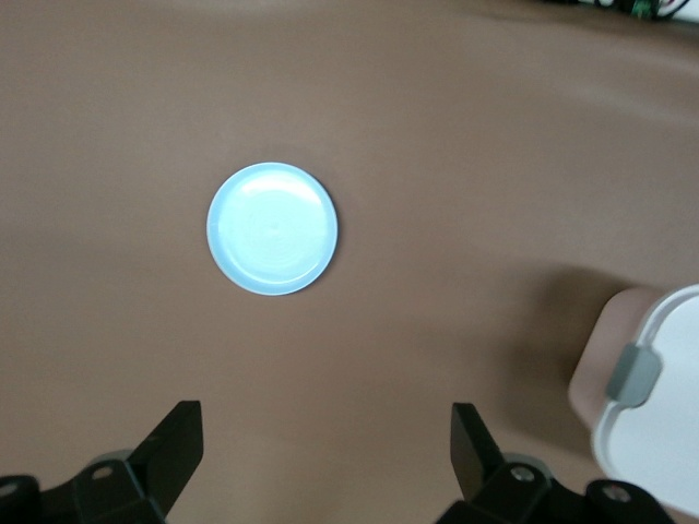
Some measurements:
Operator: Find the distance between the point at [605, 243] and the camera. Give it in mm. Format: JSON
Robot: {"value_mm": 571}
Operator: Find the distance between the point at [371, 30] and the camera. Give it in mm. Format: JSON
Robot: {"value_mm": 568}
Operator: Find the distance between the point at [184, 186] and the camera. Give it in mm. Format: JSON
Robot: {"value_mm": 613}
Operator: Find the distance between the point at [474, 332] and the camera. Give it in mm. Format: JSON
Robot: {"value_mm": 600}
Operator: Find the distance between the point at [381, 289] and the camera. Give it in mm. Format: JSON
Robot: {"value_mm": 605}
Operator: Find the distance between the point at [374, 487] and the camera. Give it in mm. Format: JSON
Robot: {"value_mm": 639}
